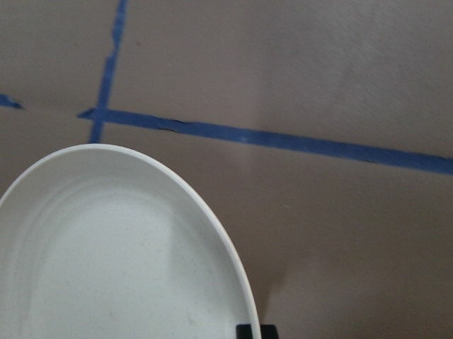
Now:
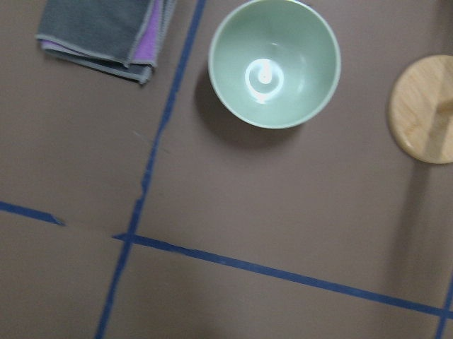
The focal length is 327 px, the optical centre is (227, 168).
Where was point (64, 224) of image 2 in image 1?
[22, 106]
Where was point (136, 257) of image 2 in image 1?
[109, 142]
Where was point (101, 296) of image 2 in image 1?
hidden
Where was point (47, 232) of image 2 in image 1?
[3, 119]
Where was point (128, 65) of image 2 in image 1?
out of view
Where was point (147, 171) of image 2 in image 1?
[120, 15]
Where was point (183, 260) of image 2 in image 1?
[176, 140]
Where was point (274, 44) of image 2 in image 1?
out of view
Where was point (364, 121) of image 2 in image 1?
out of view
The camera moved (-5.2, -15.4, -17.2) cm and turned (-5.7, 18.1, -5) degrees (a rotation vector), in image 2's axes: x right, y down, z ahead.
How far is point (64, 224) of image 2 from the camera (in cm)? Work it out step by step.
In image 1: (22, 106)
Lens distortion: small
Corrected for the turn = (22, 106) rotated by (5.7, -18.1, 5) degrees = (-166, 15)
Parallax in x = -166 - 64 = -230 px
Pixels from centre = -166 - 227 = -393 px
Depth = (focal length * move right - pixels from centre * move ahead) / parallax = (327 * (-5.2) - (-393) * (-17.2)) / (-230) = (-1700.4 - 6759.6) / (-230) = -8460 / (-230) = 36.8 cm
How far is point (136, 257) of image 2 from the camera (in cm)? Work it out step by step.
In image 1: (109, 142)
Lens distortion: small
Corrected for the turn = (109, 142) rotated by (5.7, -18.1, 5) degrees = (-26, 83)
Parallax in y = 83 - 257 = -174 px
Pixels from centre = 83 - 168 = -85 px
Depth = (focal length * move down - pixels from centre * move ahead) / parallax = (327 * (-15.4) - (-85) * (-17.2)) / (-174) = (-5035.8 - 1462) / (-174) = -6497.8 / (-174) = 37.3 cm
